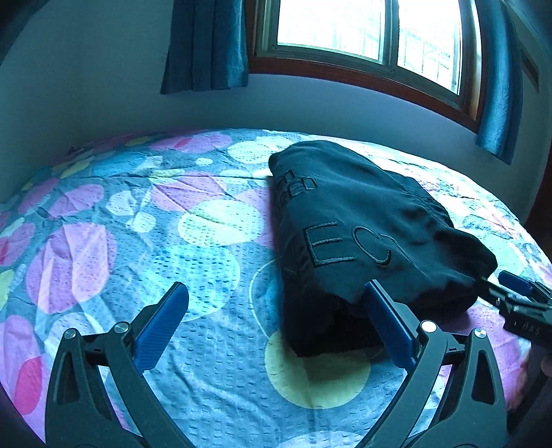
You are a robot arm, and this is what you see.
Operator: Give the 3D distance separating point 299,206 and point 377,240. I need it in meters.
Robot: 0.074 m
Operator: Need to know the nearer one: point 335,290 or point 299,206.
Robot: Point 335,290
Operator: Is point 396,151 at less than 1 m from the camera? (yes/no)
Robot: Yes
